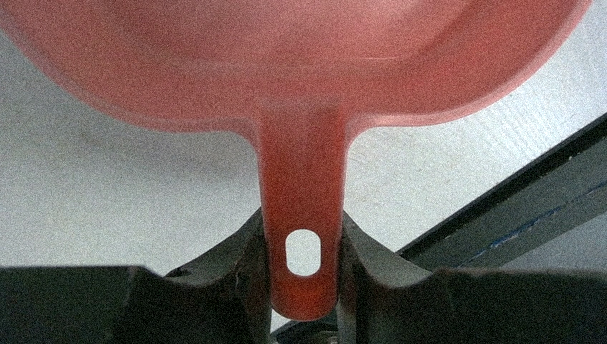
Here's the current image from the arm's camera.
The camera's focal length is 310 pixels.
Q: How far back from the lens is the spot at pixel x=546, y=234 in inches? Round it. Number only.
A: 12
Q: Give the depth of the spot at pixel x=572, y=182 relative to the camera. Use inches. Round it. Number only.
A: 10
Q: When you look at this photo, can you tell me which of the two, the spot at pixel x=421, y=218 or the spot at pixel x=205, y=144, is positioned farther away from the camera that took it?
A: spot at pixel x=421, y=218
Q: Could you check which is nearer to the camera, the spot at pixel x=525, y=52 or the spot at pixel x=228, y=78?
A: spot at pixel x=525, y=52
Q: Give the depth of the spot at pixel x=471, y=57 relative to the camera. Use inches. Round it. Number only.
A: 4
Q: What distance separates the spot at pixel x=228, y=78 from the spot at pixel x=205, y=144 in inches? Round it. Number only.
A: 2
